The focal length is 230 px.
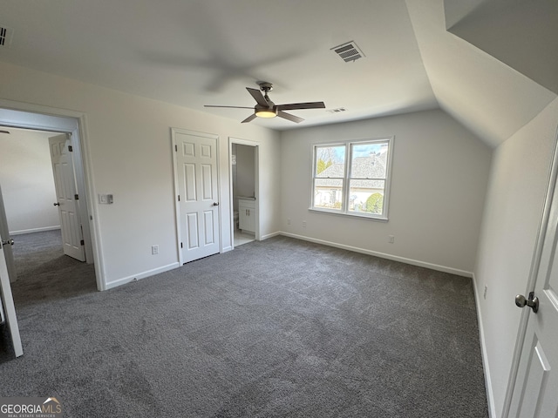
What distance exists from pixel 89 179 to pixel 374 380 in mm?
3576

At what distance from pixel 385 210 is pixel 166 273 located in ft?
12.4

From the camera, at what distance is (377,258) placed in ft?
13.9

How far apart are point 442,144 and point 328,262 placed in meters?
2.53

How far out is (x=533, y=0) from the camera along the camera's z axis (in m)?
0.87

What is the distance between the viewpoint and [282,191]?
5562mm

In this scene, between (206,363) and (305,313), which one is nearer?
(206,363)

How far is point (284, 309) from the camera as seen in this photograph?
2.61m

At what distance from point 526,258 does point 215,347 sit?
225 cm

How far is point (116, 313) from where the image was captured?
2.52m

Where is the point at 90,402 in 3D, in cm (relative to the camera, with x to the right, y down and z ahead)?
(-124, 127, 152)

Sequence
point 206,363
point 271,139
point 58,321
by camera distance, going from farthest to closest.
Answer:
point 271,139
point 58,321
point 206,363

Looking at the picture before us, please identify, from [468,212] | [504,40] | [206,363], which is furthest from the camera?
[468,212]

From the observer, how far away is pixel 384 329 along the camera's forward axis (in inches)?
89.5

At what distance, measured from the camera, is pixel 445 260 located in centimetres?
362

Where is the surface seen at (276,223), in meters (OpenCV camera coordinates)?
(-0.05, 0.35, 5.67)

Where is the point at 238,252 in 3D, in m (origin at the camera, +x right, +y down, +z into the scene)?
(-0.79, 0.84, 4.51)

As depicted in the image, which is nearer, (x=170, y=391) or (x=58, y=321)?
(x=170, y=391)

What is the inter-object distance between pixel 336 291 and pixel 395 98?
2660 millimetres

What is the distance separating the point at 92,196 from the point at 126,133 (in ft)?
2.98

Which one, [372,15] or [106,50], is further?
[106,50]

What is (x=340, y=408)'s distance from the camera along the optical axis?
1.50 m

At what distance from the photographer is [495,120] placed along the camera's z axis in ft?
6.66
